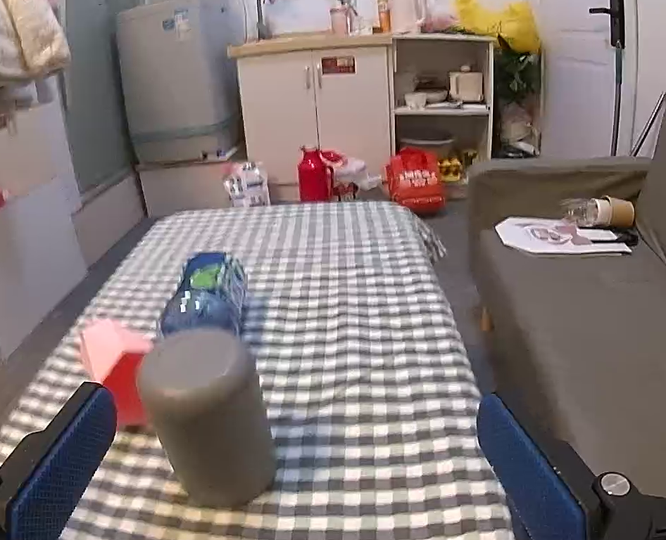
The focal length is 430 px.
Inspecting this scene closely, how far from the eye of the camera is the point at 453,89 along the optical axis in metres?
1.92

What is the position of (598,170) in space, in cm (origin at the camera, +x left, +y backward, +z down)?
(-73.0, -100.5, -26.5)

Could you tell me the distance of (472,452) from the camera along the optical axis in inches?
10.59

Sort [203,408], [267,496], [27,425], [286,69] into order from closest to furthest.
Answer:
[203,408] < [267,496] < [27,425] < [286,69]

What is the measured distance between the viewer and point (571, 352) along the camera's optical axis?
64.3 centimetres

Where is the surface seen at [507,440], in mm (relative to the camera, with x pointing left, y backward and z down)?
(-42, -92, 40)

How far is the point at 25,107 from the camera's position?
1.13 metres

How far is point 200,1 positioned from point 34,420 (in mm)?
1922

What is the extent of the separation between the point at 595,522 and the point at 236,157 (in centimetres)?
212.4

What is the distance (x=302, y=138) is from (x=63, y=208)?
1117 mm

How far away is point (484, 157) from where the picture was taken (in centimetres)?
207.0

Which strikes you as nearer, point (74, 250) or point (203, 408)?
point (203, 408)

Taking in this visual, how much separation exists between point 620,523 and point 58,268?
1.75 metres

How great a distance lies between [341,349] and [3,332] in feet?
4.28

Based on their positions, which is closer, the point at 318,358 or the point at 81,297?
the point at 318,358

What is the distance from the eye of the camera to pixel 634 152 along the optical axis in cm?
111.1

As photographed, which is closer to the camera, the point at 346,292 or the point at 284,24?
the point at 346,292

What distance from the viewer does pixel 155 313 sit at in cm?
44.2

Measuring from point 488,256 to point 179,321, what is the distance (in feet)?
2.65

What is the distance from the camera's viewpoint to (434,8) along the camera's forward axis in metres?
1.79

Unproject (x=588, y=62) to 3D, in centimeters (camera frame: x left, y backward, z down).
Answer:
(-105.3, -139.3, -82.7)

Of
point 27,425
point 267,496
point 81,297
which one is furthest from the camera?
point 81,297

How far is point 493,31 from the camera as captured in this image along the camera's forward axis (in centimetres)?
178.2
